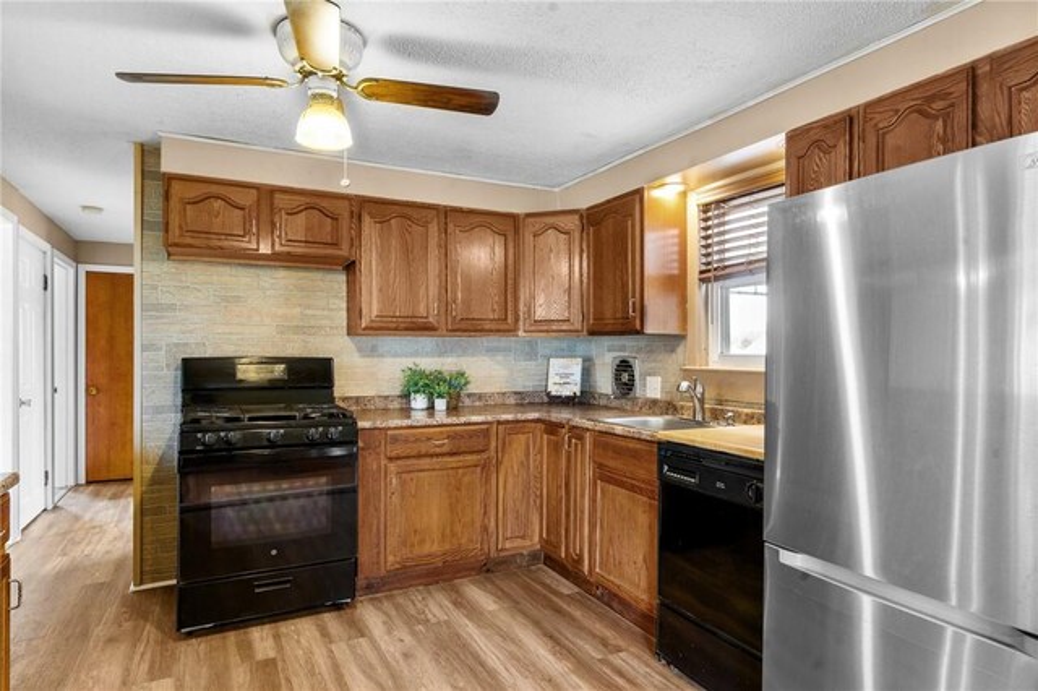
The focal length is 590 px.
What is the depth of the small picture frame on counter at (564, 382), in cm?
403.5
